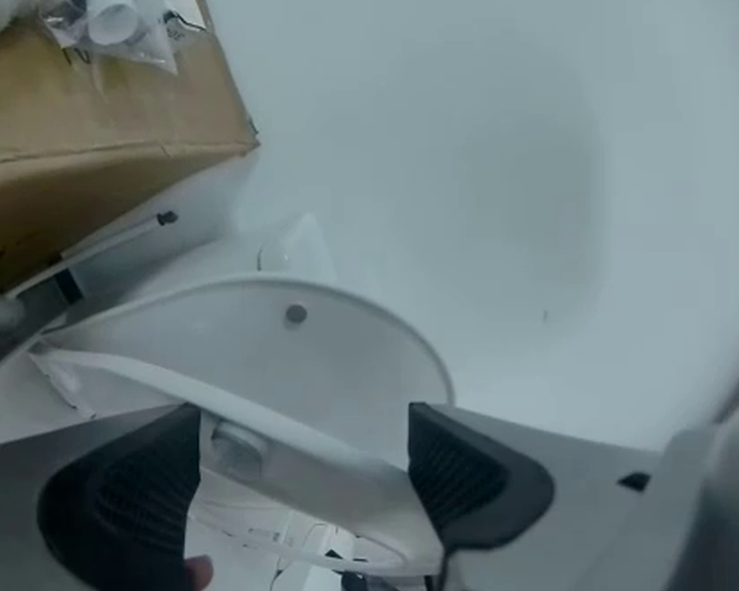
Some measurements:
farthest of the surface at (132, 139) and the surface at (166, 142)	The surface at (166, 142).
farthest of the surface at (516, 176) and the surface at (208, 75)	The surface at (516, 176).
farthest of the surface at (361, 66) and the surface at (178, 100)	The surface at (361, 66).
